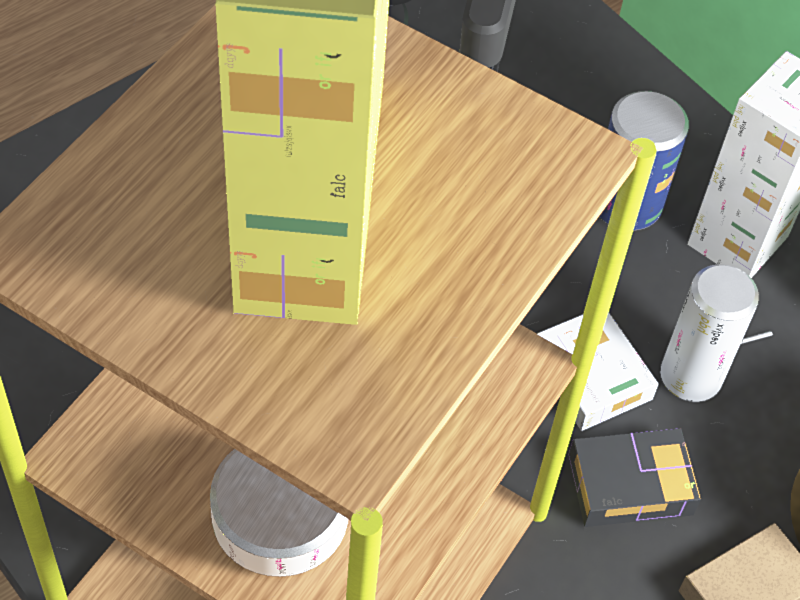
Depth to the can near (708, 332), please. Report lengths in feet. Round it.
4 ft
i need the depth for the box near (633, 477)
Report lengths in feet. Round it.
4 ft
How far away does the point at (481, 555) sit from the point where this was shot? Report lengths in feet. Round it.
4 ft
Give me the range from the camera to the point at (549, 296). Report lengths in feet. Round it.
5 ft
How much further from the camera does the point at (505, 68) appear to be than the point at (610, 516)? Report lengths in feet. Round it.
1 ft
